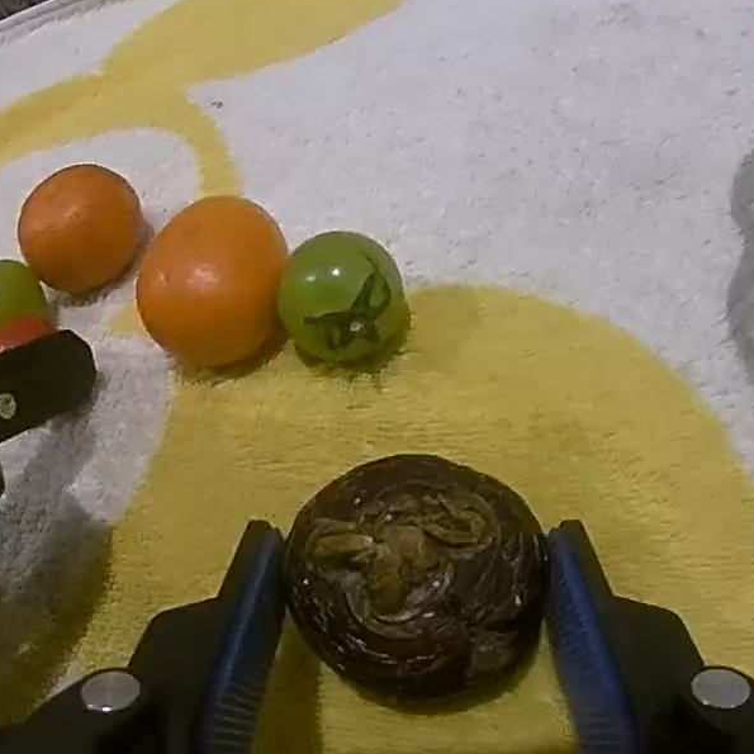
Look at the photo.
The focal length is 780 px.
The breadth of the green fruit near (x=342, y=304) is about three centimetres.
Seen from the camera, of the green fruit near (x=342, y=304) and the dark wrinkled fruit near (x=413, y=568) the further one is the green fruit.
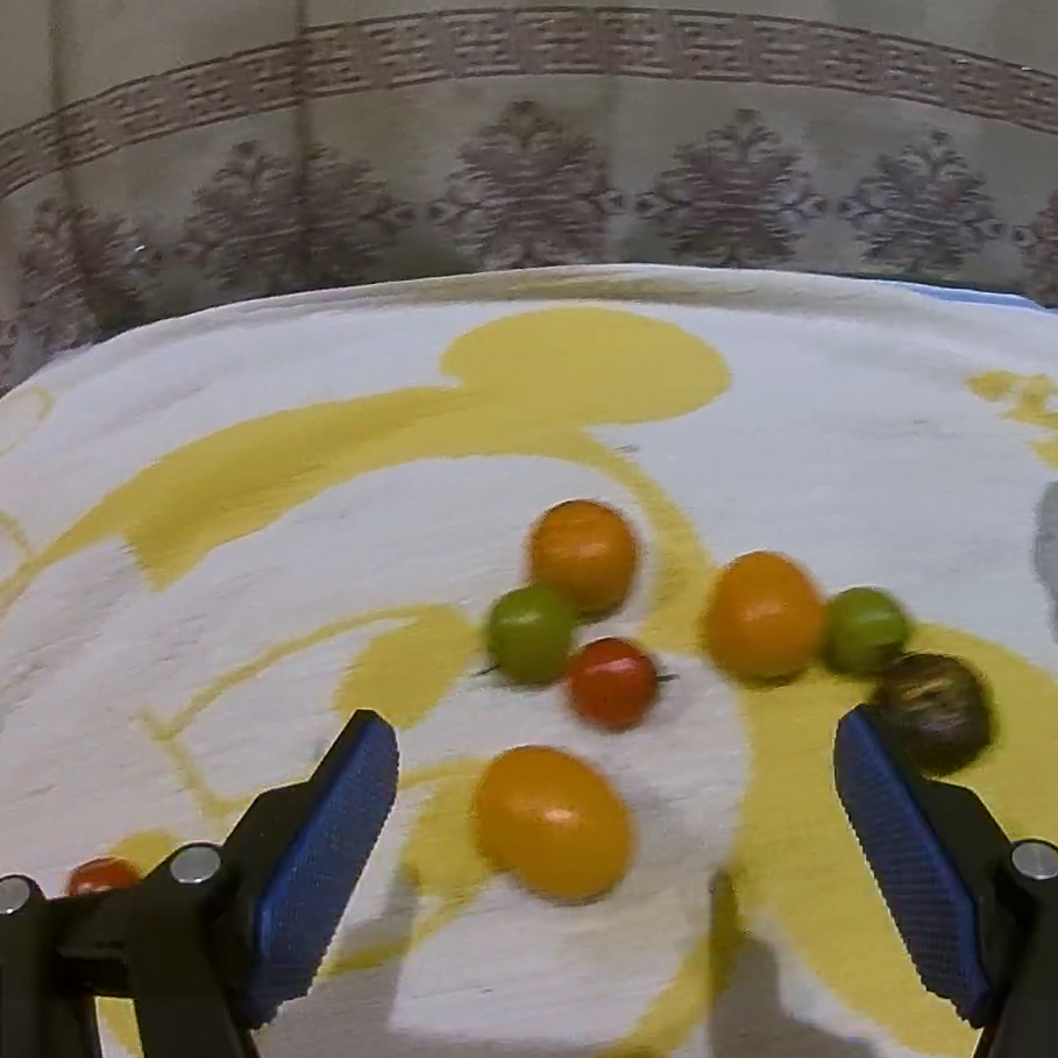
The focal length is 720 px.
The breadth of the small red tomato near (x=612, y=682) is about three centimetres.
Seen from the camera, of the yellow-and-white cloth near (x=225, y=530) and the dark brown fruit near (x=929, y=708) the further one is the yellow-and-white cloth.
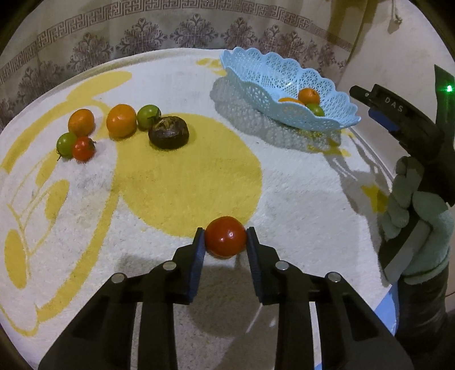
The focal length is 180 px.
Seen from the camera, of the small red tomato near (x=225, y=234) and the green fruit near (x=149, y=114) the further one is the green fruit.
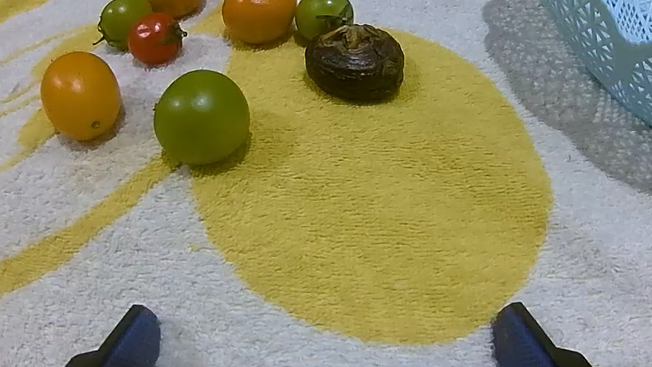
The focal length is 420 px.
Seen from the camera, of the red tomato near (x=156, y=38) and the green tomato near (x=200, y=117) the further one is the red tomato.
